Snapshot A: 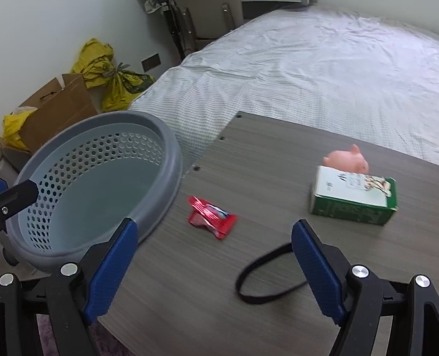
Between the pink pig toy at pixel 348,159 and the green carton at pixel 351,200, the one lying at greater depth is the pink pig toy.
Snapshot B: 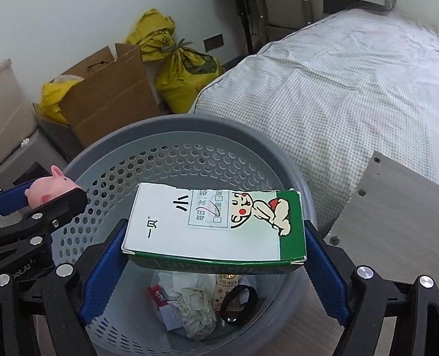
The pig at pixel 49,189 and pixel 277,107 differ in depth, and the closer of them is the pig at pixel 49,189.
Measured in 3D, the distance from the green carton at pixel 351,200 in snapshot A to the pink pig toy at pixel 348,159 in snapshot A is 5 centimeters.
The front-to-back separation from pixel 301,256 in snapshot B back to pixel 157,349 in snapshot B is 10 centimeters.
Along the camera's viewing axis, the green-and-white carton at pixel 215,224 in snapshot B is 10 centimeters out.
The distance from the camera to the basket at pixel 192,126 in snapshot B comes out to 27 centimeters.
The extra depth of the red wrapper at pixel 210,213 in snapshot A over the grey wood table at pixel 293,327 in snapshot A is 7 centimeters.
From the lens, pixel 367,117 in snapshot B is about 38 centimeters away.
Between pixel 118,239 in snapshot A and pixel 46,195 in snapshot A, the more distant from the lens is pixel 46,195 in snapshot A.
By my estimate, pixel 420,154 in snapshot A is 33 centimeters from the camera.
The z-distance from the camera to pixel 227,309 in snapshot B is 31 centimeters.
